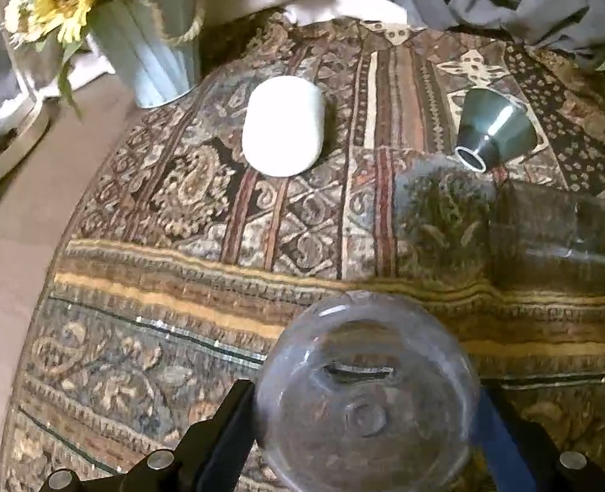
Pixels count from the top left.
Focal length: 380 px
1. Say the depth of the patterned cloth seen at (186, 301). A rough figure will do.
Its depth is about 26 centimeters.
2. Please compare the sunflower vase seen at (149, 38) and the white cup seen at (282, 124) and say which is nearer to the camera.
The white cup is in front.
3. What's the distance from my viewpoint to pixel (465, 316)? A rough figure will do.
I'd estimate 22 centimeters.
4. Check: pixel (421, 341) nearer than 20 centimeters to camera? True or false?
true
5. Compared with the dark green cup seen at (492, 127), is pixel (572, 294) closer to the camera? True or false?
true
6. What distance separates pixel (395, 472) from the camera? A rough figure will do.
8 centimeters, roughly.
